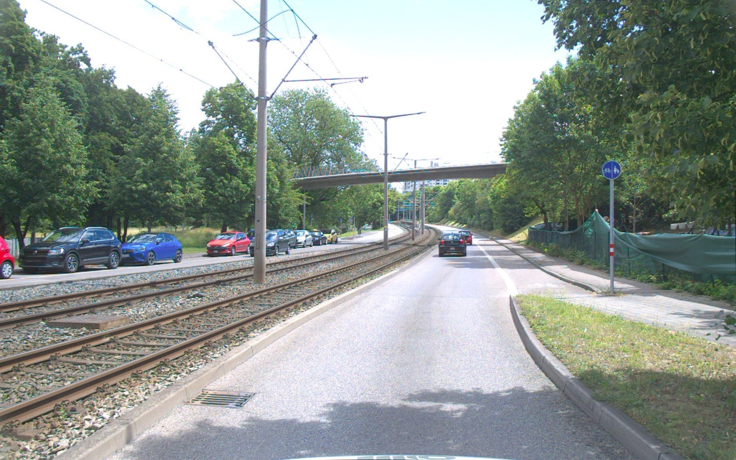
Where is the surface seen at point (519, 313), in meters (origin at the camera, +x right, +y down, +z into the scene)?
(2.49, 1.43, 10.62)

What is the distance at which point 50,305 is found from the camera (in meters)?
13.0

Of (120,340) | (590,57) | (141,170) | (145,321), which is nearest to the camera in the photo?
(590,57)

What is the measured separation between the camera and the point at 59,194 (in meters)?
26.7

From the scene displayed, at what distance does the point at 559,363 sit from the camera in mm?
6645

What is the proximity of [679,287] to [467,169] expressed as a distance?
162ft

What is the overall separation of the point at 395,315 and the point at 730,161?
7.82m

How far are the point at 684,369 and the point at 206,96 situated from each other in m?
45.0

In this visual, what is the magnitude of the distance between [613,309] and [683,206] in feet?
23.6

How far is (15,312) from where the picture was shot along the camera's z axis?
12103mm

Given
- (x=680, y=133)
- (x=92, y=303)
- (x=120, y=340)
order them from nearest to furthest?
(x=680, y=133)
(x=120, y=340)
(x=92, y=303)

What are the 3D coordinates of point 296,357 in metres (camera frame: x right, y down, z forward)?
(-0.92, 1.48, 7.35)

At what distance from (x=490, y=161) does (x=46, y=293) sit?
56.4 metres

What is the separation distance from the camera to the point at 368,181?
220ft

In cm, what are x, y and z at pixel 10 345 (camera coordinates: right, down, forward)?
(-509, 159, 867)

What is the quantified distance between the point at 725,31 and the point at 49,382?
277 inches

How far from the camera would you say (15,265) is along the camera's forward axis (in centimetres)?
2011

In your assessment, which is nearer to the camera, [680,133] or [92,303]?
[680,133]

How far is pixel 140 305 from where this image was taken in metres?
13.3

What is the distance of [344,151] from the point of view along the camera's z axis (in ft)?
241

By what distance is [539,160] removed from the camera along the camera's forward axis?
30735 mm

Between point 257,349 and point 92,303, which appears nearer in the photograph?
point 257,349

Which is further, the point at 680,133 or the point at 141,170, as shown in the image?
the point at 141,170
